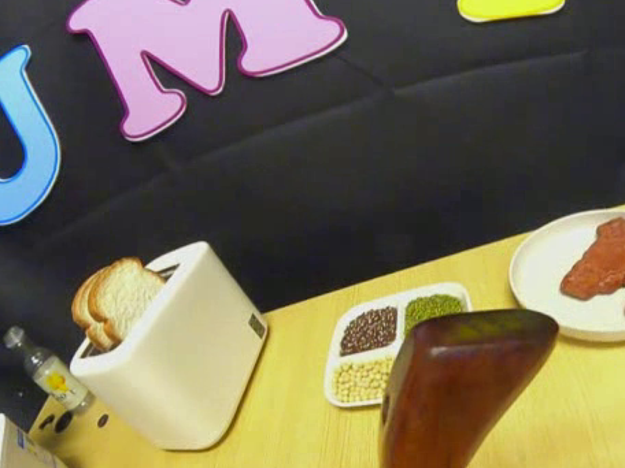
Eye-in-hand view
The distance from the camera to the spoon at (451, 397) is 77 millimeters.
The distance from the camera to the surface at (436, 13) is 497 millimeters.
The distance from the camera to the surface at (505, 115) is 549 millimeters.
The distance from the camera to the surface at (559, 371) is 284 millimeters.
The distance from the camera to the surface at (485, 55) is 515 millimeters.
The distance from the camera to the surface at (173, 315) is 416 millimeters.
